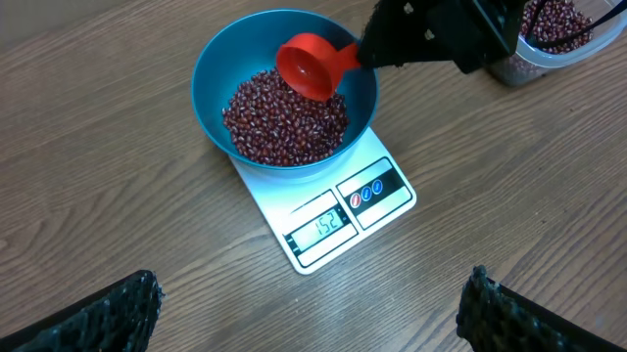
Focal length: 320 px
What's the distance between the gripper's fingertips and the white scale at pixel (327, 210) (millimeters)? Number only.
238
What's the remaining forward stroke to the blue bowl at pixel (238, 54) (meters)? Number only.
0.278
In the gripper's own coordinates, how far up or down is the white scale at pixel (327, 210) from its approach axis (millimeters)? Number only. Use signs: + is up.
-106
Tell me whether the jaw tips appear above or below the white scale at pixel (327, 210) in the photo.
below
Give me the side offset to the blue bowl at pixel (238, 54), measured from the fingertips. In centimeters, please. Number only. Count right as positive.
-7.9
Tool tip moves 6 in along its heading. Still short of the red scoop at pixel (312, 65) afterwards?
yes
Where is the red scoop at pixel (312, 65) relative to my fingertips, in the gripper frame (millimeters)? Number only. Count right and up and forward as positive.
-3, 37, 231
